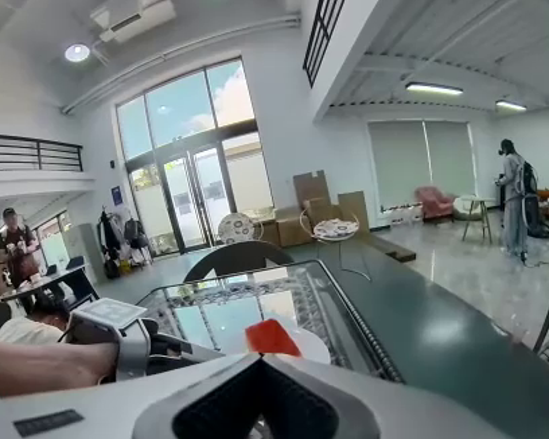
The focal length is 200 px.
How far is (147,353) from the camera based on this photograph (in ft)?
0.448

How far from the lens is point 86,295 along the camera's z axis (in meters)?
1.362

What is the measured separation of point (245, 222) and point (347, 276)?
1.120 m

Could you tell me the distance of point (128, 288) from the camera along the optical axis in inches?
109.46

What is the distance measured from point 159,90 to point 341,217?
4769 millimetres

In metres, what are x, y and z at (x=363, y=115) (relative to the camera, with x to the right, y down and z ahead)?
(1.771, -2.113, 3.794)

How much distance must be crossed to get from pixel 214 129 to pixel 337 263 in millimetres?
3634

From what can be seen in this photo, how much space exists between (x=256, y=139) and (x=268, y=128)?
393mm

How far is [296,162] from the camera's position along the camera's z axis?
393.5cm

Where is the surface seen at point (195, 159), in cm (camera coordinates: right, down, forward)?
(-167.8, -132.9, 422.2)

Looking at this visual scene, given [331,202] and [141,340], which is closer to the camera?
[141,340]

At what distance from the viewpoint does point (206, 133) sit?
13.489 feet

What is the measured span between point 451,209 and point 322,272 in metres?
4.617

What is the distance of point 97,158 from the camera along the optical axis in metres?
3.772

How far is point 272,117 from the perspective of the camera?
387.4 cm

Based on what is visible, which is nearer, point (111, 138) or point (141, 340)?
point (141, 340)

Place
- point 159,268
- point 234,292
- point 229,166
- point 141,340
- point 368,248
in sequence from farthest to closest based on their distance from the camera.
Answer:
point 229,166 → point 159,268 → point 368,248 → point 234,292 → point 141,340

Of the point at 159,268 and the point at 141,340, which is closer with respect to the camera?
the point at 141,340

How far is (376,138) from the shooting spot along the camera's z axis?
384.7 centimetres

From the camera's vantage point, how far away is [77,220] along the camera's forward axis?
388.1 centimetres

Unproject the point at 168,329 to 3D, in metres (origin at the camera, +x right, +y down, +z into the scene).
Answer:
(-0.243, 0.245, 0.387)

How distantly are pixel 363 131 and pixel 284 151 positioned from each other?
1636 millimetres

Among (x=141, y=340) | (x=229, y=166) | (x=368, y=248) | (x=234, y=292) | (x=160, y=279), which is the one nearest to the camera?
(x=141, y=340)
